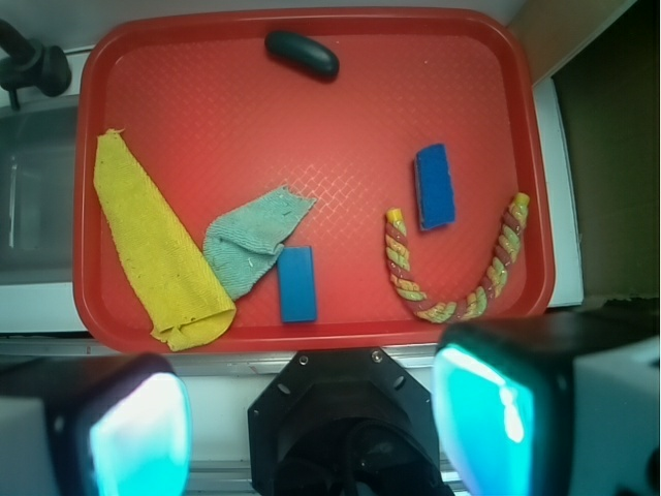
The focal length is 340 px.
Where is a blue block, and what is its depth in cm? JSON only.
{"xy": [435, 186], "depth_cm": 28.9}
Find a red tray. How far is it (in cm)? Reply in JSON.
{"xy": [310, 115], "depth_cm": 30.9}
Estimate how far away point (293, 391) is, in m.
0.271
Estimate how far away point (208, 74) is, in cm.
31.0
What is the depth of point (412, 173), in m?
0.305
